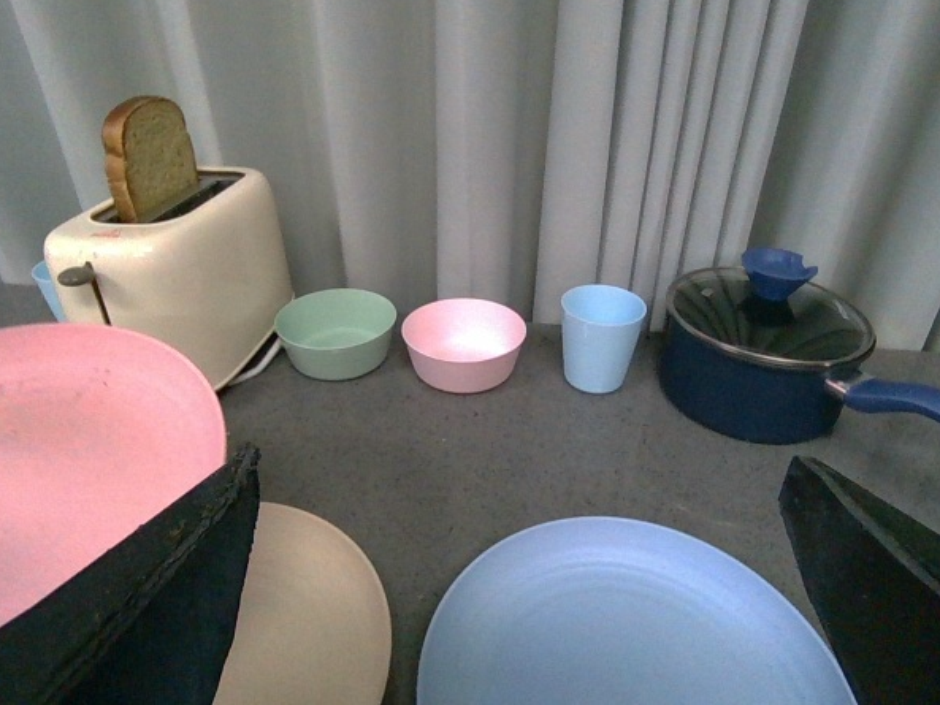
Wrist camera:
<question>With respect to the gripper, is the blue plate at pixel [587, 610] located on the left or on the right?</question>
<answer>right</answer>
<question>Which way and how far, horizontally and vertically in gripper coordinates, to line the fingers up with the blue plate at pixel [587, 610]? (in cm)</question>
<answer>right by 6.7 centimetres, then down by 27.0 centimetres</answer>
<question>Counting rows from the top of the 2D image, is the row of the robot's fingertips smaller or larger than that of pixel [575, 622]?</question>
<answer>smaller</answer>
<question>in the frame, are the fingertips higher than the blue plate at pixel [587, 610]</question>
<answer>yes</answer>
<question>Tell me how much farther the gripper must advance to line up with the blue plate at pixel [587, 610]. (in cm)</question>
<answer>17.2 centimetres</answer>
